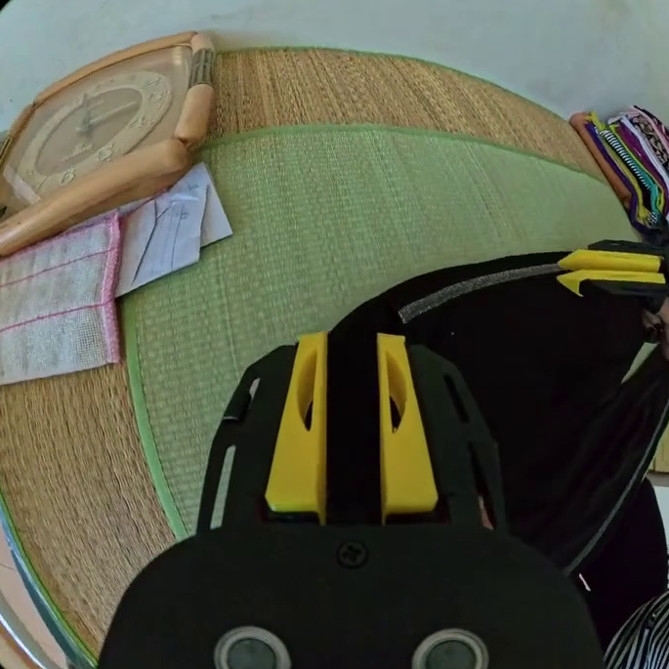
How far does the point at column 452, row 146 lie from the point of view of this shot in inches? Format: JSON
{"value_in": 15.6}
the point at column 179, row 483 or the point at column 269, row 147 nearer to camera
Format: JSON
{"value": "point at column 179, row 483"}
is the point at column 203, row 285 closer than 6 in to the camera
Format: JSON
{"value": false}
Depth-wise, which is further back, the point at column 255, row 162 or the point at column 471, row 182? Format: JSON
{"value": "point at column 471, row 182"}
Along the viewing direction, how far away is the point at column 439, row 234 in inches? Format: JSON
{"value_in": 13.6}
